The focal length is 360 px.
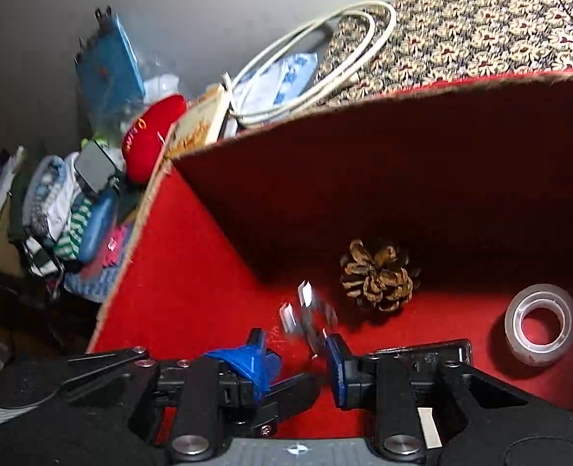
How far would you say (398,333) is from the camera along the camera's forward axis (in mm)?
209

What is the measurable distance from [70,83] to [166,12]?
43.7 cm

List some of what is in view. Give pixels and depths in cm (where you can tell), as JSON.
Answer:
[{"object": "coiled white cable", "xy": [325, 66]}, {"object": "open red cardboard box", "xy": [184, 274], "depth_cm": 23.2}, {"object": "brown pine cone", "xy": [377, 280], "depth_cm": 20.0}, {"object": "patterned floral cloth", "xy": [518, 22], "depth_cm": 27.4}]

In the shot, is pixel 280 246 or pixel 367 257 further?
pixel 280 246

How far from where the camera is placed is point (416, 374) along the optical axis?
85 millimetres

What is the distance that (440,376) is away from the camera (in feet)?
0.263

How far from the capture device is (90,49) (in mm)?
624

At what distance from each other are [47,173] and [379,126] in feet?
2.084

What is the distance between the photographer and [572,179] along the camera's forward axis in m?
0.128

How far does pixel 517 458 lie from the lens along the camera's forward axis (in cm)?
4.4

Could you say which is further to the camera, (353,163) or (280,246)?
(280,246)

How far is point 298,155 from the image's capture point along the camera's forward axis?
18.9 centimetres

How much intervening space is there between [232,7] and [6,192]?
78.0 cm

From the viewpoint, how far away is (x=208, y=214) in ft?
0.823

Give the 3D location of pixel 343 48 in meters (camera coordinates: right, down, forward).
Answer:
(0.071, -0.240, 0.422)

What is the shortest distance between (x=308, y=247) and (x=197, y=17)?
0.521m

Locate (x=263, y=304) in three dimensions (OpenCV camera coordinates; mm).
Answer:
(-18, 57, 284)

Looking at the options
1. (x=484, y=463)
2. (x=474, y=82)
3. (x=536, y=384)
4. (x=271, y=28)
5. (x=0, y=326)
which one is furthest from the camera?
(x=0, y=326)
